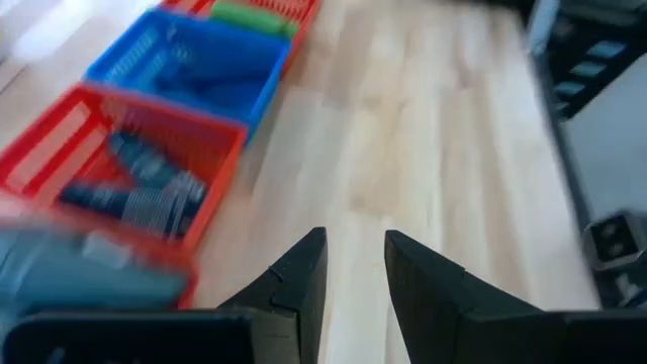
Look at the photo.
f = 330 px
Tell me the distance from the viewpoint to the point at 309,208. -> I'd say 30.9 cm.
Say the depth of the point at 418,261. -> 8.0 cm, roughly.
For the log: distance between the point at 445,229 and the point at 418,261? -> Best guess: 25.8 cm.
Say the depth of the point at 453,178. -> 36.0 cm, roughly.
